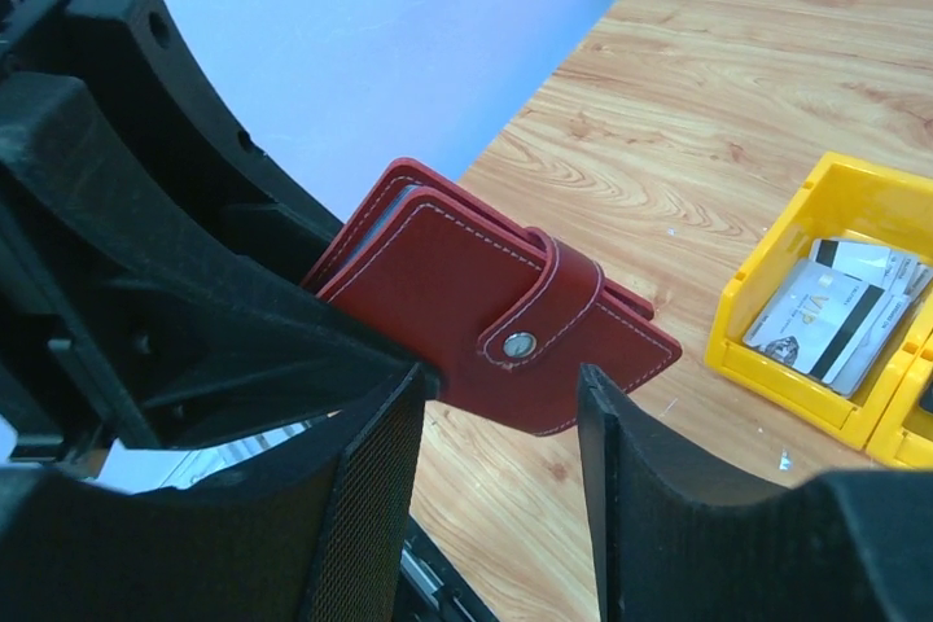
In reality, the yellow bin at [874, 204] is 4.7 in wide.
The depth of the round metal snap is 6.3 in.
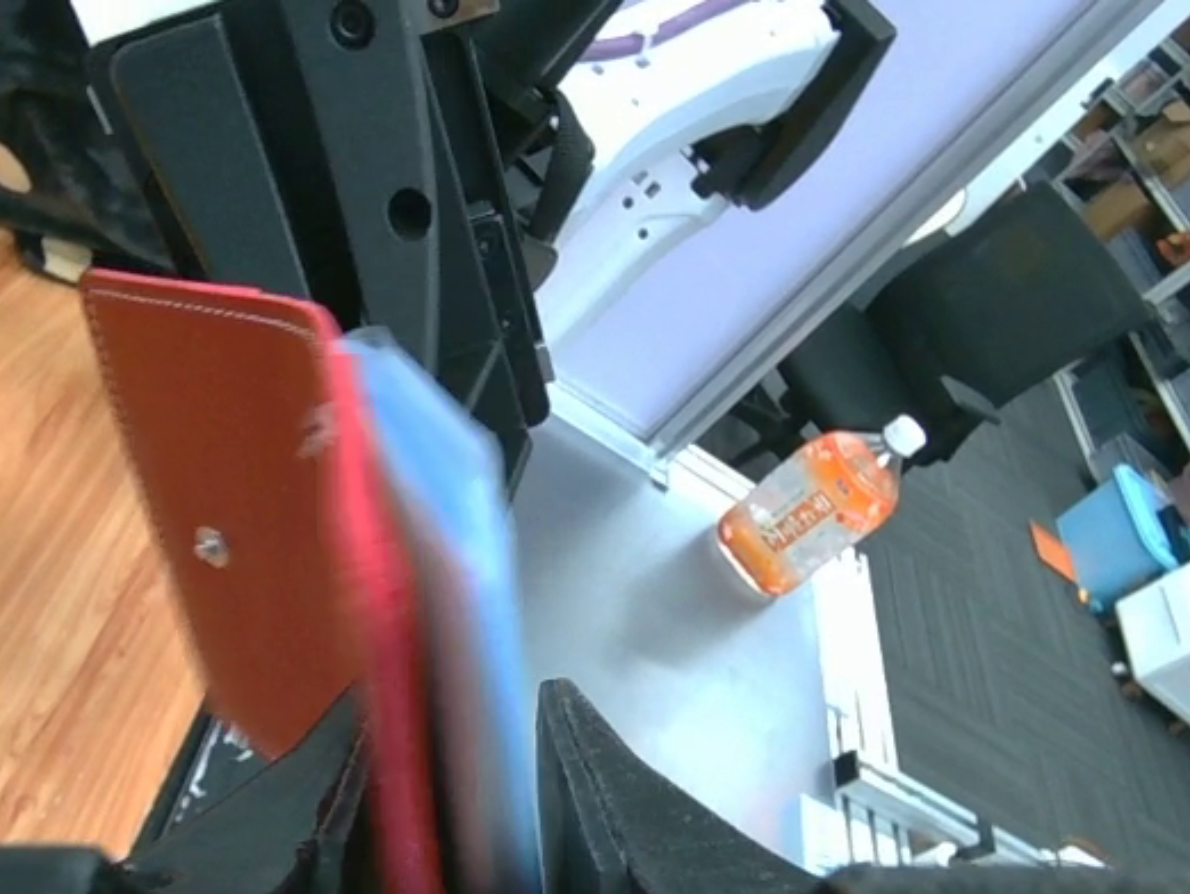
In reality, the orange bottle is 3.6 in wide.
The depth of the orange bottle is 33.8 in.
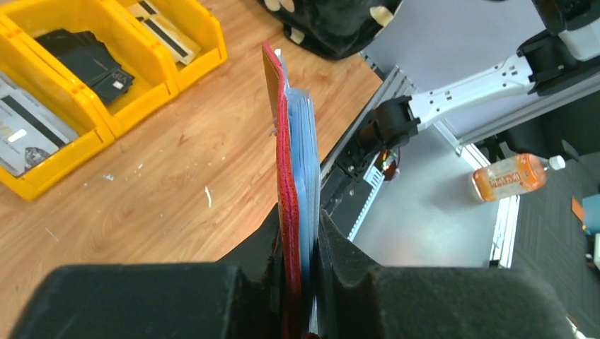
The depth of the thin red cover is 3.8 in.
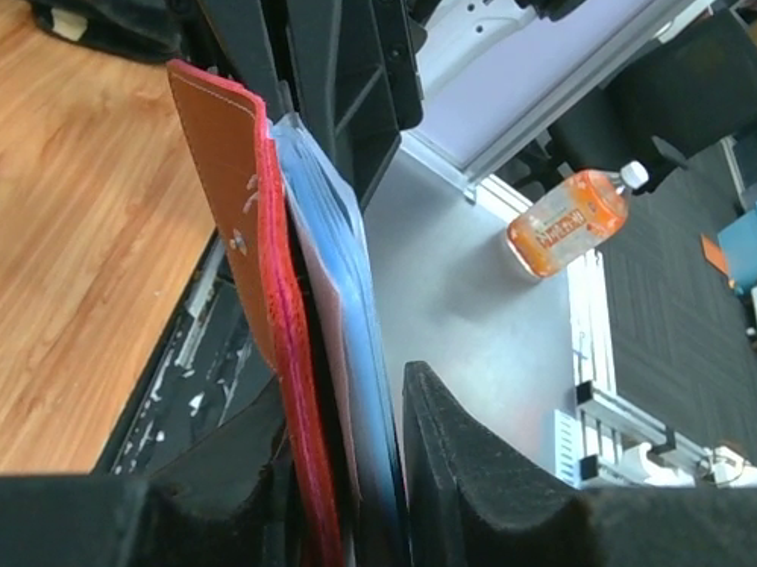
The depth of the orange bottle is 34.2 in.
